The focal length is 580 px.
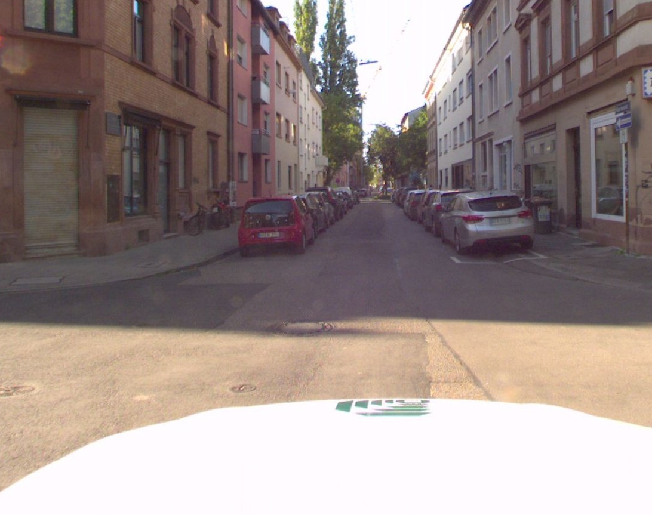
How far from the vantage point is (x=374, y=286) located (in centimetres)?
930

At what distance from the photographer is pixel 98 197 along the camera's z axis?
44.4 feet

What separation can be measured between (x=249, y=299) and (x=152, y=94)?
10414mm

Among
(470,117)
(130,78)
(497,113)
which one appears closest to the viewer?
(130,78)

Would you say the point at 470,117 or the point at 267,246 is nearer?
the point at 267,246

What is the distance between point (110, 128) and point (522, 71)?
14773 mm

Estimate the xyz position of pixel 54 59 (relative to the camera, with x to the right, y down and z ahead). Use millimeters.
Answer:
(-5879, -4297, 12744)

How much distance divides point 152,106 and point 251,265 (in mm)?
6793

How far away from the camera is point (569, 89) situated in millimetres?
15235

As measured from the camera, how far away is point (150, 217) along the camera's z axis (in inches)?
662

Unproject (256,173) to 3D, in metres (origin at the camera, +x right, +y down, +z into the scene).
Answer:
(-3.69, -4.60, 31.82)

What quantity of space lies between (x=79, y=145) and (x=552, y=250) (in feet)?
36.1

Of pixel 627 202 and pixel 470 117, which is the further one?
pixel 470 117

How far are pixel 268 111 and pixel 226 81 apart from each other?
912 centimetres

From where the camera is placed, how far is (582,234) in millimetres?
15232

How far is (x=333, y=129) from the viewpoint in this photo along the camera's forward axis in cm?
7768

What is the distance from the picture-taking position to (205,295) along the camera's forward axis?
8.90 m

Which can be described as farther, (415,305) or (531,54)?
(531,54)

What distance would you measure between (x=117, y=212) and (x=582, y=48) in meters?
12.6

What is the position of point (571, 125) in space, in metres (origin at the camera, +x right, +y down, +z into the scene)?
(7.06, -3.71, 15.67)

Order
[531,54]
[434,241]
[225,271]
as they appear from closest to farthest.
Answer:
1. [225,271]
2. [434,241]
3. [531,54]

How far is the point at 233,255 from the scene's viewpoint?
15291 millimetres

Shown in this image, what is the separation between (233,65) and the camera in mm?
25179
